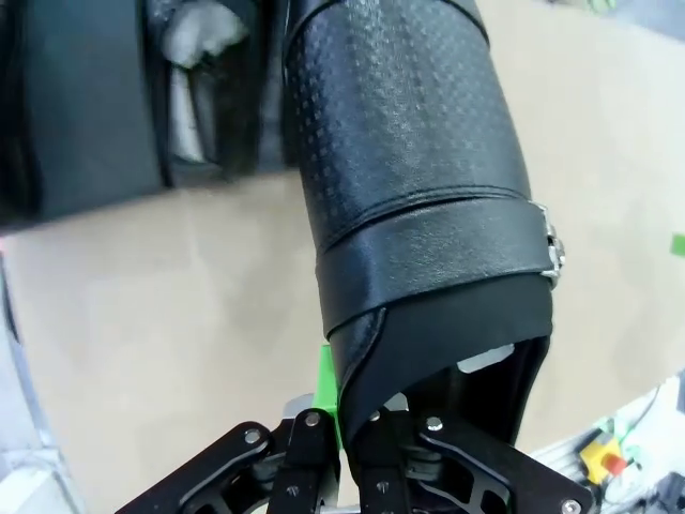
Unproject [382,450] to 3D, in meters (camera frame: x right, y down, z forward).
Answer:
(0.010, 0.047, 0.090)

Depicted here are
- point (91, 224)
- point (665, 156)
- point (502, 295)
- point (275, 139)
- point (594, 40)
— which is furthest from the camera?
point (665, 156)

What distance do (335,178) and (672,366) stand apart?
2.320 ft

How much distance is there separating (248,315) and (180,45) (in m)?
0.26

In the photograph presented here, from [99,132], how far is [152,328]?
0.658 ft

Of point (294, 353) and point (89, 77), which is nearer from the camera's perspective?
point (89, 77)

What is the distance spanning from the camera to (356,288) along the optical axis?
96mm

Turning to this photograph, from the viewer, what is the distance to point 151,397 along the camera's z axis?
36.6 centimetres

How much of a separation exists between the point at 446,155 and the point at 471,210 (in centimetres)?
1.6

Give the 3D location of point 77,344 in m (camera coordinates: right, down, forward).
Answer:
(-0.293, 0.089, 0.350)

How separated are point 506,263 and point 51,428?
0.51 metres

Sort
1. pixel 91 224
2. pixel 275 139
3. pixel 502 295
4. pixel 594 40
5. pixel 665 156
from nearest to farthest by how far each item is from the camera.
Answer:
pixel 502 295 < pixel 275 139 < pixel 91 224 < pixel 594 40 < pixel 665 156

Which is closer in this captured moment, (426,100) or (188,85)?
(426,100)

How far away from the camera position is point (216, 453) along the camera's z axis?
0.294 feet

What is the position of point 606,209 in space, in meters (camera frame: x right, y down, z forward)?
(0.350, -0.072, 0.435)

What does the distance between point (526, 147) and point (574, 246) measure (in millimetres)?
138

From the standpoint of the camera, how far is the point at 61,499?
3.492ft

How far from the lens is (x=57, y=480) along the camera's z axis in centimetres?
109.6

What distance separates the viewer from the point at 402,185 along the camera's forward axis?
93 mm

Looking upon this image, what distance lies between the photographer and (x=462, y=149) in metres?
0.10

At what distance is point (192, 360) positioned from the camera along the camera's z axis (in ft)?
1.22

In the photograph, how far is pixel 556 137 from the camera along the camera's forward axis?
418mm

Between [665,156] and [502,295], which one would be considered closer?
[502,295]
